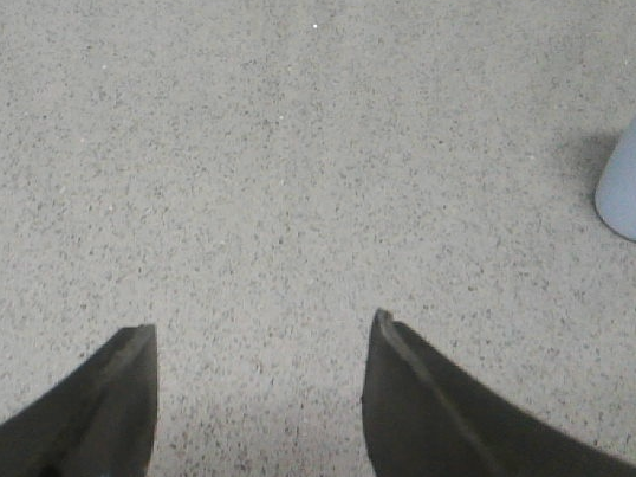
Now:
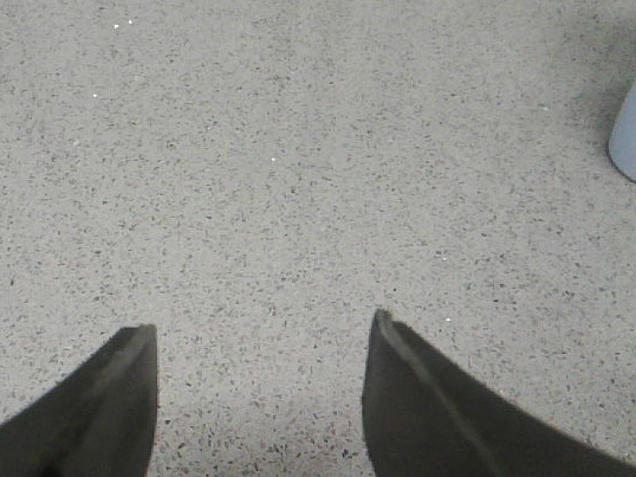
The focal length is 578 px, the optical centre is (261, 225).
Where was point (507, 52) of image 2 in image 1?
[495, 97]
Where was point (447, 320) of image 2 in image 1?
hidden
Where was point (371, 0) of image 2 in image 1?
[361, 41]
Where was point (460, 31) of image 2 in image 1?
[448, 74]
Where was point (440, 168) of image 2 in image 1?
[427, 219]
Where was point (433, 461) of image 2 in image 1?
on the gripper
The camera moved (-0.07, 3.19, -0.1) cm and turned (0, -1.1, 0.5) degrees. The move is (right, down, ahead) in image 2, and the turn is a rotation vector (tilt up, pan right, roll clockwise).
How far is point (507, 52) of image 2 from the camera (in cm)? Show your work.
Match in image 1: (495, 97)
Lens distortion: small
With the camera's turn undone = (495, 97) rotated by (0, 1.1, -0.5) degrees = (507, 94)
Parallax in y = 94 − 52 = 42 px
Pixels from centre = 94 − 225 = -131 px
Depth = (focal length × move down − pixels from centre × move ahead) ÷ parallax = (578 × 3.19 − (-131) × (-0.1)) ÷ 42 = (1843.82 − 13.1) ÷ 42 = 1830.72 ÷ 42 = 43.6 cm
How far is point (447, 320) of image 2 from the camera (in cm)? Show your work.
Match in image 1: hidden, so can't triangulate
Depth ≈ 31.5 cm
